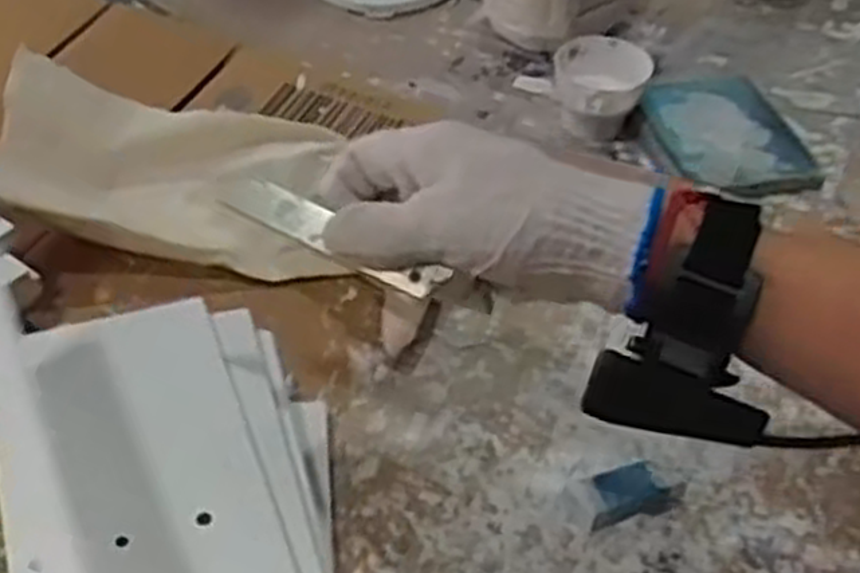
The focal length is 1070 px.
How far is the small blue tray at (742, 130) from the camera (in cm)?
74.0
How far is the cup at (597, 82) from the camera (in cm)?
73.0
